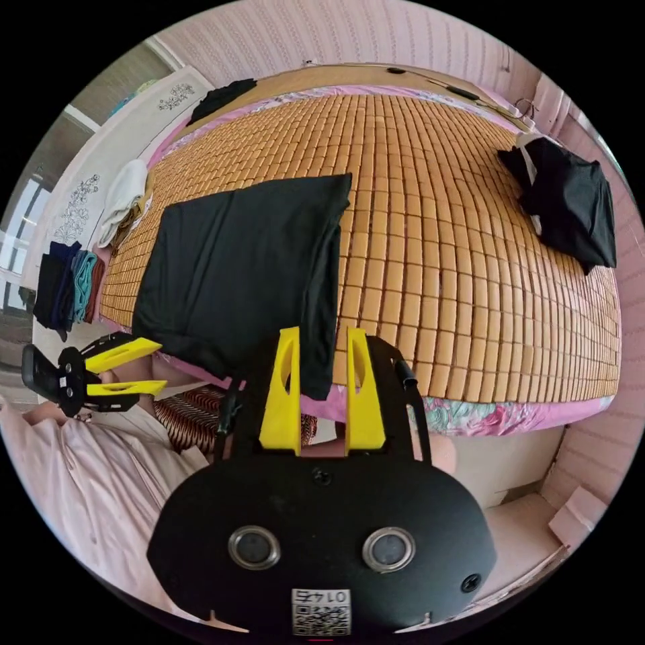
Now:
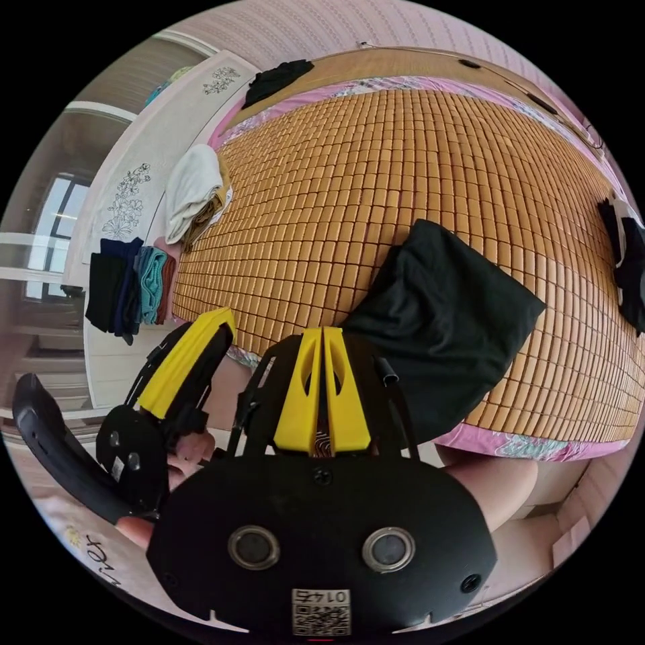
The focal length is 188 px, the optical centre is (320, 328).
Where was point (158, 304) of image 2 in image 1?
[86, 302]
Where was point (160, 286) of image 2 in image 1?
[90, 286]
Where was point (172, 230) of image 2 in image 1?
[102, 234]
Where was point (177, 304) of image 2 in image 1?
[102, 304]
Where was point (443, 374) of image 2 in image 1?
[254, 316]
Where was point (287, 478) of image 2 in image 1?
on the gripper
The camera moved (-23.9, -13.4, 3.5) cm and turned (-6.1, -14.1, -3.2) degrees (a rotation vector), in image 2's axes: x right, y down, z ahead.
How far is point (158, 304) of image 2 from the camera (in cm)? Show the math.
Match in image 1: (86, 302)
Lens distortion: too large to triangulate
Estimated depth ~ 63.6 cm
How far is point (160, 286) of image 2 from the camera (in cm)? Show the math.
Match in image 1: (90, 286)
Lens distortion: too large to triangulate
Estimated depth ~ 62.9 cm
